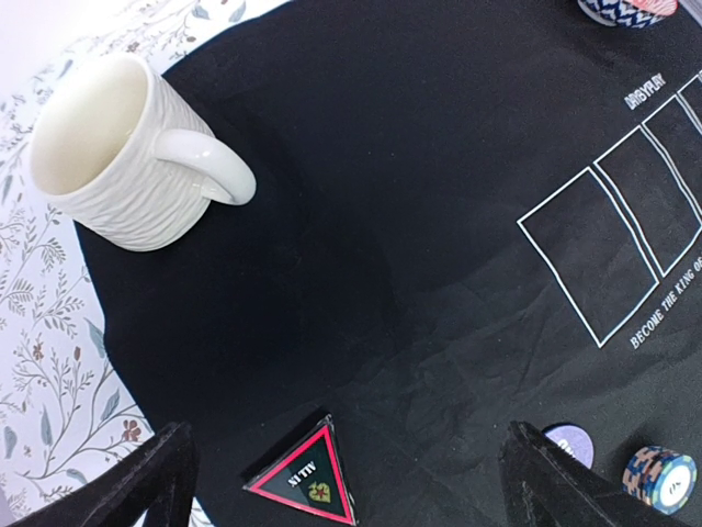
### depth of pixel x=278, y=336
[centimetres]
20.3

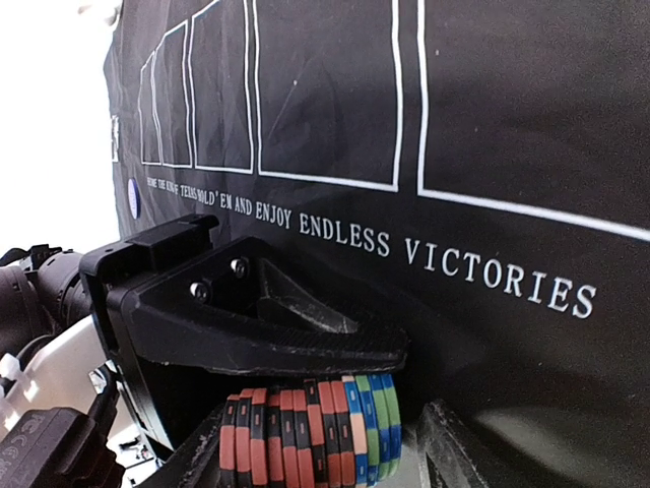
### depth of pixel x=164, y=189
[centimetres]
25.5

